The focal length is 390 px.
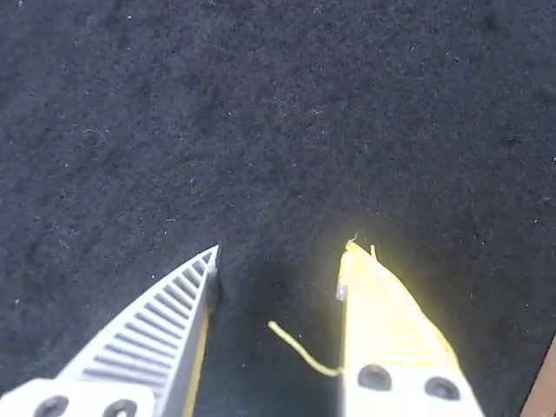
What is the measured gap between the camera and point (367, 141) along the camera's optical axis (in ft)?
0.567

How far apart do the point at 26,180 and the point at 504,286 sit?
198 millimetres

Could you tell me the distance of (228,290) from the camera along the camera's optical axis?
15.3cm

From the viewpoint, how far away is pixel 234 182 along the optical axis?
0.162m

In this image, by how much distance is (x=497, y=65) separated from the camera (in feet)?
0.622

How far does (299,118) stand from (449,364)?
0.117 m

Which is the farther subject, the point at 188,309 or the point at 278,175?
the point at 278,175

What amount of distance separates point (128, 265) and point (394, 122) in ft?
0.418

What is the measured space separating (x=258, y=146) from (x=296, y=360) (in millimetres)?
87

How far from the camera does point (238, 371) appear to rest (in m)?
0.147

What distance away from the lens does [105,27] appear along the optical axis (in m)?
0.171

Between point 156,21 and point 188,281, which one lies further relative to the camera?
point 156,21

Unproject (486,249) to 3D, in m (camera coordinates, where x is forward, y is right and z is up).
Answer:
(0.169, 0.093, -0.020)

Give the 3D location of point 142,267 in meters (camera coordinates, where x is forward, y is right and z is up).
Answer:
(0.151, -0.048, -0.024)

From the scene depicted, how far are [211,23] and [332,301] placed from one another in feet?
0.429

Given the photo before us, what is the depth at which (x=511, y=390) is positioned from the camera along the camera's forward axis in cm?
15.8

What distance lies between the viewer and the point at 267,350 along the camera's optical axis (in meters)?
0.150

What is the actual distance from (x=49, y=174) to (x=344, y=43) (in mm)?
139

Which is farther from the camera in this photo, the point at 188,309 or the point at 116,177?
the point at 116,177

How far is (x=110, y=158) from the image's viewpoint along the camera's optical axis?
159 mm

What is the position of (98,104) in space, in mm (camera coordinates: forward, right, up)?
(164, -70, 41)
